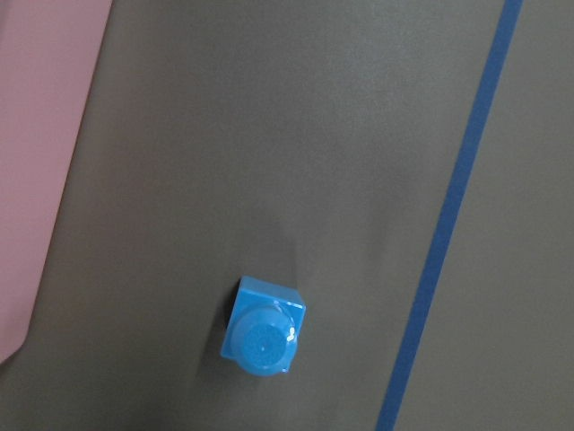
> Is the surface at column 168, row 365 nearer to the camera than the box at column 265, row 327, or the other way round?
the box at column 265, row 327
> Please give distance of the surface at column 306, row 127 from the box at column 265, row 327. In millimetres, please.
109mm
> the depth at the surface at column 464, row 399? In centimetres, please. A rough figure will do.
23cm
